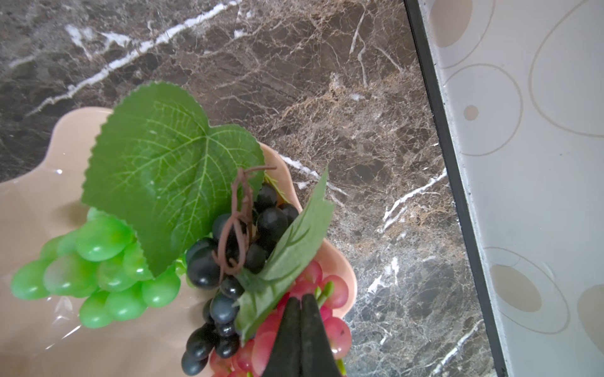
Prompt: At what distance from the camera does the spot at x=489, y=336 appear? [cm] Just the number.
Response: 25.6

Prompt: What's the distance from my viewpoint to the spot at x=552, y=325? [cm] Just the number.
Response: 24.9

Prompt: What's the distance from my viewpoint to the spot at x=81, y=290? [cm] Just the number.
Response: 10.4

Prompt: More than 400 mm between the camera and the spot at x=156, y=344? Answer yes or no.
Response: no

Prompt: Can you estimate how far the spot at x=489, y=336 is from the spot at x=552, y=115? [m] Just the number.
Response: 0.240

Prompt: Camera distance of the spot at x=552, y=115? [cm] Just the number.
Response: 19.8

